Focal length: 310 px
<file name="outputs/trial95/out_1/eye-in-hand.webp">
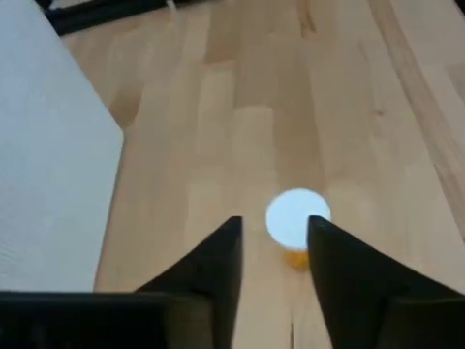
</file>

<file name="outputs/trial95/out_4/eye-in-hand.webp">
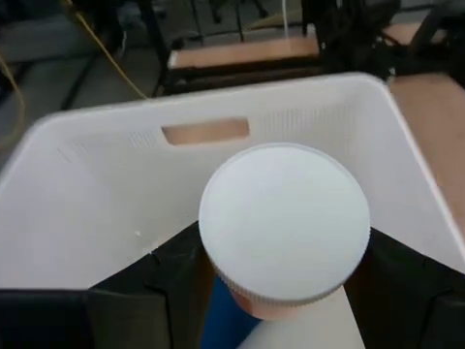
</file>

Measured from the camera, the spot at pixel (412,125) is 494 millimetres away.
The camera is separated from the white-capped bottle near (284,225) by 80 millimetres.
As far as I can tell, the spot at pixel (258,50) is 697 millimetres from the camera.
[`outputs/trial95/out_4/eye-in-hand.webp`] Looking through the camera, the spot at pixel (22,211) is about 242 millimetres away.
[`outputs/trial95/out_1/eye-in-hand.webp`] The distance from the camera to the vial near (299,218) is 216 millimetres.
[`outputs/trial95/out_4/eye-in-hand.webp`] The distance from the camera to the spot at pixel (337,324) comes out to 332 millimetres.
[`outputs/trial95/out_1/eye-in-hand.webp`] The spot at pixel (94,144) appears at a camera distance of 341 millimetres.
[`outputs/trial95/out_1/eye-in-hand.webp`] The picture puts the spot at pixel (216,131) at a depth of 378 millimetres.
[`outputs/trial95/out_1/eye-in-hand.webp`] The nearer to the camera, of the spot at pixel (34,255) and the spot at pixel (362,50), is the spot at pixel (34,255).
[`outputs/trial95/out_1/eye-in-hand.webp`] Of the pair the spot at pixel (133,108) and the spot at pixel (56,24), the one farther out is the spot at pixel (56,24).
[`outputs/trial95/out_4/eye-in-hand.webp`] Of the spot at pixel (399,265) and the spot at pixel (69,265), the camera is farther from the spot at pixel (69,265).
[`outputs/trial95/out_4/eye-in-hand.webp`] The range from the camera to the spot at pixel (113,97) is 2040 millimetres.
